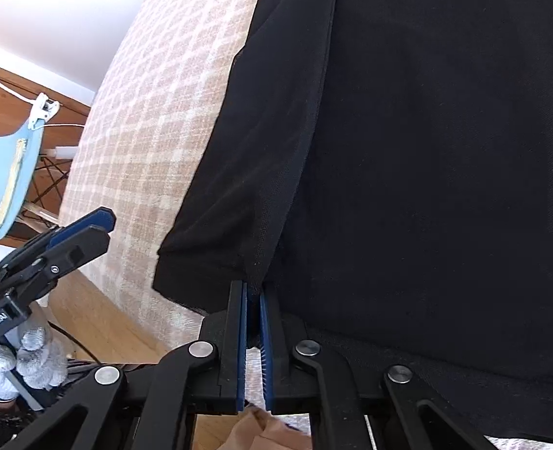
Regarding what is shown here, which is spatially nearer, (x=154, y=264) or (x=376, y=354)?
(x=376, y=354)

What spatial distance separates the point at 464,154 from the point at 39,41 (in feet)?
5.09

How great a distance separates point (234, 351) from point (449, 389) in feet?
0.32

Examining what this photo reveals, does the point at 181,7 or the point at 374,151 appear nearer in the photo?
the point at 374,151

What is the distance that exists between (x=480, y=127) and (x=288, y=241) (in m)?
0.11

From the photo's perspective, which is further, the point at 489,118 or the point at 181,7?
the point at 181,7

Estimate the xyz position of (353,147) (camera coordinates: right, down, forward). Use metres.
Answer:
(0.039, -0.038, 0.141)

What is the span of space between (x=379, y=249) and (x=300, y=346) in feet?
0.21

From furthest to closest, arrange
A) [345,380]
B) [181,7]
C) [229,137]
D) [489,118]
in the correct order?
1. [181,7]
2. [229,137]
3. [489,118]
4. [345,380]

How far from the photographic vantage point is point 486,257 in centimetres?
10.5

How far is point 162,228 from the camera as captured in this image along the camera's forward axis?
0.734ft

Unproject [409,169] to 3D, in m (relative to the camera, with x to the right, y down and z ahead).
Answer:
(0.062, -0.025, 0.127)

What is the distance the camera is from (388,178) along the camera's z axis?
13.1 cm

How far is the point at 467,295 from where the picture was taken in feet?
0.35

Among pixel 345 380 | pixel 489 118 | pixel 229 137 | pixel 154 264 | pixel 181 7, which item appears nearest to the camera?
pixel 345 380

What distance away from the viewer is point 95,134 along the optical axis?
0.38 metres

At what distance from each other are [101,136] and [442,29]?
0.42m

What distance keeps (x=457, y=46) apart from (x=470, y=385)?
166 mm

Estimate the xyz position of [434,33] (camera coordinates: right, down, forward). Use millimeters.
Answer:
(93, -106, 127)

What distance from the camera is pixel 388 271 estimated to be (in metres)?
0.12

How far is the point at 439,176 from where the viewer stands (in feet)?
0.40

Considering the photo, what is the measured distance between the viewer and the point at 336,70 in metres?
0.15

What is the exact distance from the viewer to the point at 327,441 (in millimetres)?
49
